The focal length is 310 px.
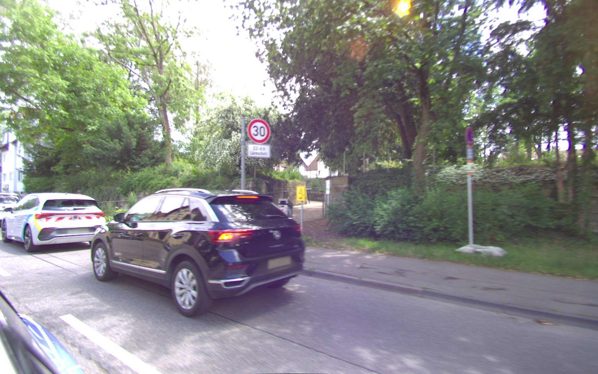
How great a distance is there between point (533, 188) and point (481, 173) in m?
1.65

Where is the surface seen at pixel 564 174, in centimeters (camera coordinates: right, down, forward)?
(725, -31, 834)

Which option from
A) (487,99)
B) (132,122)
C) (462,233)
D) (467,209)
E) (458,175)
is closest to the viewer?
(487,99)

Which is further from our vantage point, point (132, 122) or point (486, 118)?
point (132, 122)

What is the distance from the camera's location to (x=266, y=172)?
18.4 meters

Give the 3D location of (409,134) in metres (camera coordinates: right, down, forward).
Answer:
(4.66, -2.03, 12.55)

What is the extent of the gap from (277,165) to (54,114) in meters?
14.8

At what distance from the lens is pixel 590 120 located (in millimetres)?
7032

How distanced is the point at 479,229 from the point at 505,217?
3.06ft

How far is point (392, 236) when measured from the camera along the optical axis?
321 inches

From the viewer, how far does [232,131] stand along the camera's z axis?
15047 mm

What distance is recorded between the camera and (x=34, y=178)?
2948cm

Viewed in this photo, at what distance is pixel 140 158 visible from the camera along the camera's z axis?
68.3ft

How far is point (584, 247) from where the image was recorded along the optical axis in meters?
6.65

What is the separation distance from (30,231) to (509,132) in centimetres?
1274

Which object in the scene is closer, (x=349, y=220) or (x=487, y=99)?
(x=487, y=99)

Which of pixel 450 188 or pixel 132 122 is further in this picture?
pixel 132 122

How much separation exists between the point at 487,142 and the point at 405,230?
9.82 ft

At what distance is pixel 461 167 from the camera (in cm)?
1018

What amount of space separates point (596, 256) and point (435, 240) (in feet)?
9.33

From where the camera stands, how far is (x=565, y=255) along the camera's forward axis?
19.3 ft

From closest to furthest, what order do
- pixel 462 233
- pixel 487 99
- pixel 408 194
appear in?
pixel 487 99 → pixel 462 233 → pixel 408 194

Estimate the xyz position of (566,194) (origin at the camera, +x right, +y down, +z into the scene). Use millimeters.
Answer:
(6560, 194, 7484)
